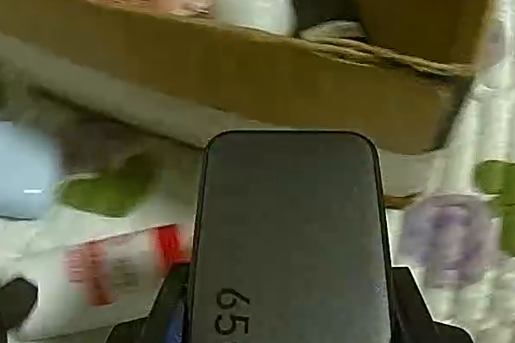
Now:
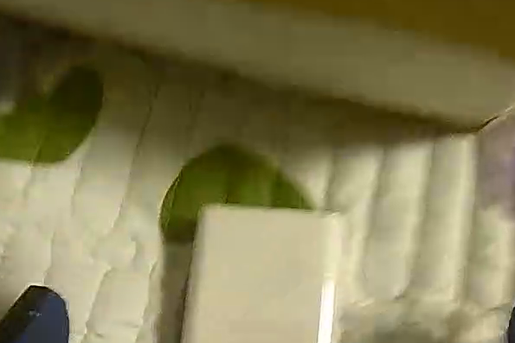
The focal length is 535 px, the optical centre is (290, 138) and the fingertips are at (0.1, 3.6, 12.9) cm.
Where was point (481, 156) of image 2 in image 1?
[405, 223]
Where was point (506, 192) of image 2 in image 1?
[419, 247]
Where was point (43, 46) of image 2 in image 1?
[115, 134]
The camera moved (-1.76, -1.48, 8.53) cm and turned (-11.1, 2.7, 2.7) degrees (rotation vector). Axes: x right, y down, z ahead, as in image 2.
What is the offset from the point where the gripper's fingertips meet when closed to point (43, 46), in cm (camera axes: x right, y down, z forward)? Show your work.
Match in image 1: (115, 134)
Lens distortion: too large to triangulate
Depth ≈ 16.6 cm
Right of the camera ≈ -8.4 cm
Down from the camera ≈ -3.2 cm
Offset = (right, down, depth) - fingertips = (-8.4, -3.2, 16.6) - (0.1, 3.6, 12.9) = (-8.5, -6.8, 3.7) cm
Would the fingertips close on that exact spot? no
